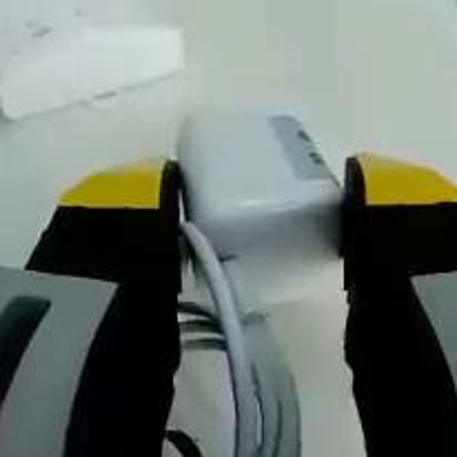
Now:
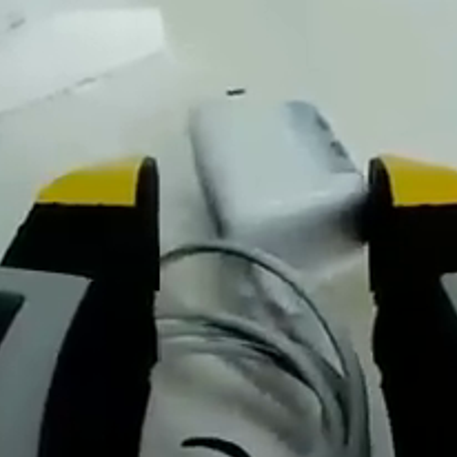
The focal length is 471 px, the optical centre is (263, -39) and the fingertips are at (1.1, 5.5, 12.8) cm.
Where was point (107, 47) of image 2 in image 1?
[128, 64]
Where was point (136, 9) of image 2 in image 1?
[159, 28]
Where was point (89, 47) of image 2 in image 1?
[111, 63]
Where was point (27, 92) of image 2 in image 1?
[46, 99]
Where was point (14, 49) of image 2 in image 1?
[37, 59]
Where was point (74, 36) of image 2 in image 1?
[98, 52]
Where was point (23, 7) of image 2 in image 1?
[47, 15]
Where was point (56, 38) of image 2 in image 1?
[81, 53]
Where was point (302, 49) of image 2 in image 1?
[309, 78]
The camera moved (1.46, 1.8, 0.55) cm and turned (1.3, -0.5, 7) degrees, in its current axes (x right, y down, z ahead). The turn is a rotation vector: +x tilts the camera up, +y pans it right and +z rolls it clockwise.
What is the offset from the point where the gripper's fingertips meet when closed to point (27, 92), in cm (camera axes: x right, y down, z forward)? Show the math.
Same point in image 1: (46, 99)
Lens distortion: significant, but it mostly cancels in the depth
With the camera's turn undone = (46, 99) rotated by (-1.3, 0.5, -7) degrees = (68, 135)
Shift in y = 135 - 92 = 43 px
Pixels from centre = 135 - (-39) = 174 px
Depth = (focal length × move down - pixels from centre × move ahead) / shift = (471 × 1.8 - 174 × 0.55) / 43 = (847.8 - 95.7) / 43 = 752.1 / 43 = 17.5 cm
Right of the camera ≈ -9.9 cm
Down from the camera ≈ 5.5 cm
Offset = (right, down, depth) - fingertips = (-9.9, 5.5, 17.5) - (1.1, 5.5, 12.8) = (-11.0, 0.0, 4.7) cm
Would closing now pinch that exact spot? no
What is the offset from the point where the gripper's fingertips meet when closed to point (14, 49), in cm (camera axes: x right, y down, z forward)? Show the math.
Same point in image 1: (37, 59)
Lens distortion: significant, but it mostly cancels in the depth
With the camera's turn undone = (37, 59) rotated by (-1.3, 0.5, -7) degrees = (55, 96)
Shift in y = 96 - 49 = 47 px
Pixels from centre = 96 - (-39) = 135 px
Depth = (focal length × move down - pixels from centre × move ahead) / shift = (471 × 1.8 - 135 × 0.55) / 47 = (847.8 - 74.25) / 47 = 773.55 / 47 = 16.5 cm
Right of the camera ≈ -9.8 cm
Down from the camera ≈ 3.5 cm
Offset = (right, down, depth) - fingertips = (-9.8, 3.5, 16.5) - (1.1, 5.5, 12.8) = (-10.9, -2.0, 3.7) cm
Would closing now pinch that exact spot? no
